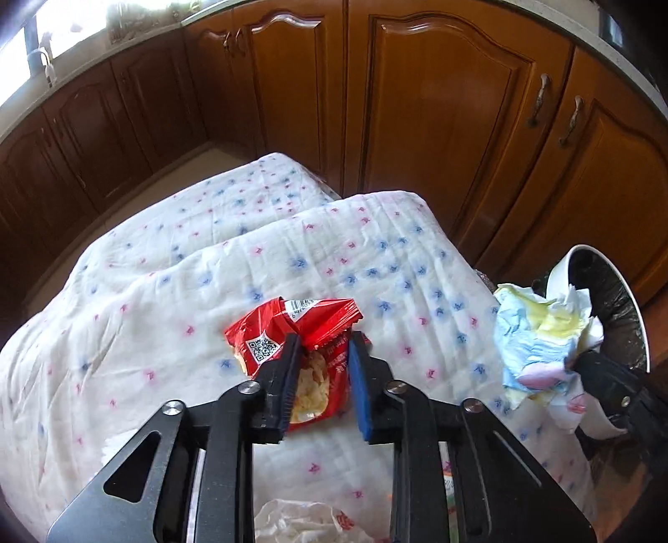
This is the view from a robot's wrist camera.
Q: Depth of the red snack wrapper at pixel 292,330 from the viewer?
A: ~11.9 centimeters
Q: Depth of the white flowered cloth at pixel 167,271 from the viewer?
A: ~18.3 centimeters
Q: Depth of pixel 450,224 from the viewer?
A: ~59.2 centimeters
Q: Depth of pixel 226,158 from the viewer?
A: ~114.7 centimeters
